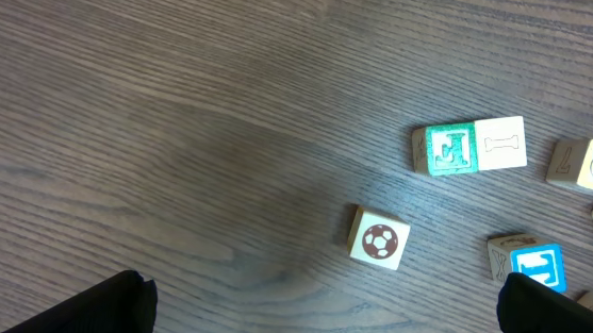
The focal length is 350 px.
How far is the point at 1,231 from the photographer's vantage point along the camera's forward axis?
258 mm

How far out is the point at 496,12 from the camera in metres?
0.231

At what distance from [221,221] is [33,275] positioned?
0.144 metres

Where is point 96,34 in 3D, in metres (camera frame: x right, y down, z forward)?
(-0.142, -0.094, 0.251)

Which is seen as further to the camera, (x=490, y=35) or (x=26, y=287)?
(x=26, y=287)

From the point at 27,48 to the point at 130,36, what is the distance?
7.5cm

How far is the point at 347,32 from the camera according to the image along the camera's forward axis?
0.784 feet

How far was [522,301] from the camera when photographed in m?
0.077

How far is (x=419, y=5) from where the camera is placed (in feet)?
0.772

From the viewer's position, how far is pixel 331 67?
24.0 cm

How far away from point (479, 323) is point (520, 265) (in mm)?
62

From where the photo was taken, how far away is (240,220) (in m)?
0.246

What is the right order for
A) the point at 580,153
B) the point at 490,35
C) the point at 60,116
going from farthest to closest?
the point at 60,116 → the point at 490,35 → the point at 580,153

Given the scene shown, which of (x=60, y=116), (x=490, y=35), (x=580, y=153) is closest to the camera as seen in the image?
(x=580, y=153)

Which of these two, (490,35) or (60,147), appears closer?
(490,35)

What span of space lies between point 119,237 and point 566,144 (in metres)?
0.313

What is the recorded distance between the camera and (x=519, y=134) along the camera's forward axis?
0.200 metres

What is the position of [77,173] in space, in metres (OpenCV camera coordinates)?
(-0.157, 0.005, 0.254)

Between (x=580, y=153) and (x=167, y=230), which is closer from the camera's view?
(x=580, y=153)

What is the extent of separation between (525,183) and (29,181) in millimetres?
352

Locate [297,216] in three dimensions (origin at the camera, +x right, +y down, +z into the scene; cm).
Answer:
(0.1, 3.5, 24.3)

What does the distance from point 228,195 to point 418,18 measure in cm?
18.1

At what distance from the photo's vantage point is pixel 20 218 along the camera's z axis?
257 millimetres
